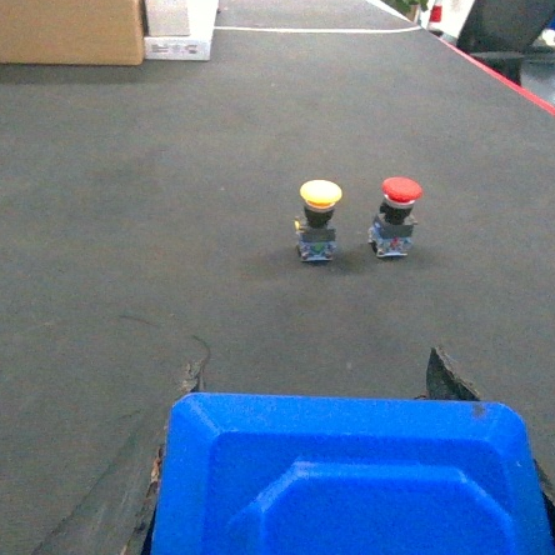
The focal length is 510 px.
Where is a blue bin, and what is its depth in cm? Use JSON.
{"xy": [270, 474], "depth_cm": 6.1}
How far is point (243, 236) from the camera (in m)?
0.56
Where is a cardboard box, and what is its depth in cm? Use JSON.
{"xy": [191, 48], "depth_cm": 108.0}
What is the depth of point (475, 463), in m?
0.07
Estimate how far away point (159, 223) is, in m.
0.57
